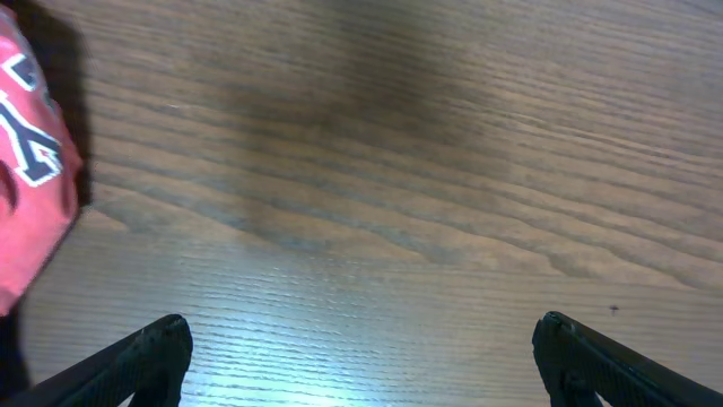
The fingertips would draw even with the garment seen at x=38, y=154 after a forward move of 8 cm.
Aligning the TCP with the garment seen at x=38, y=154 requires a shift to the left.
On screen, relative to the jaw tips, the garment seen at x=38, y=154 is higher.
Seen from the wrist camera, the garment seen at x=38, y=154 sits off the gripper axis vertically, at 2 cm up.
